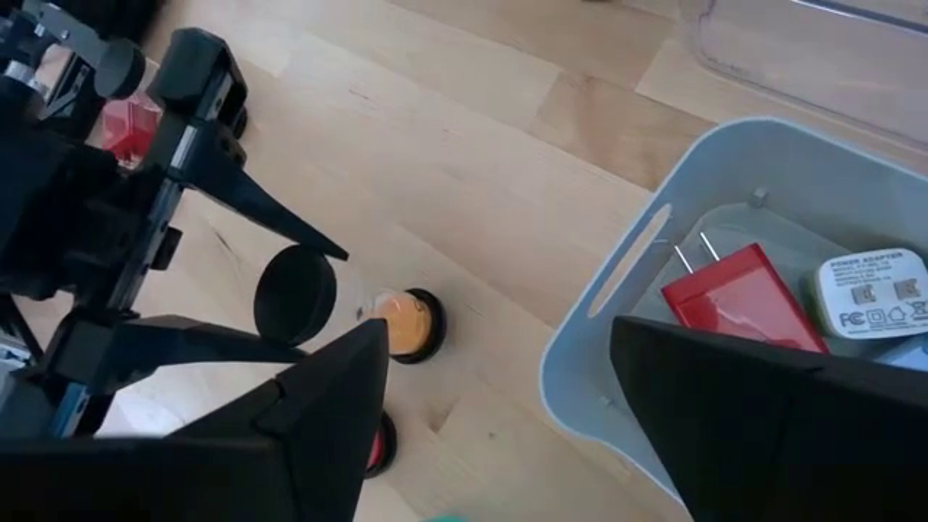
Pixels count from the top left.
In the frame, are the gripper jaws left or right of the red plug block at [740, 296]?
left
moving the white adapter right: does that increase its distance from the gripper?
Yes
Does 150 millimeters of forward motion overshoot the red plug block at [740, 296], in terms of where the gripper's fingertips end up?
Yes
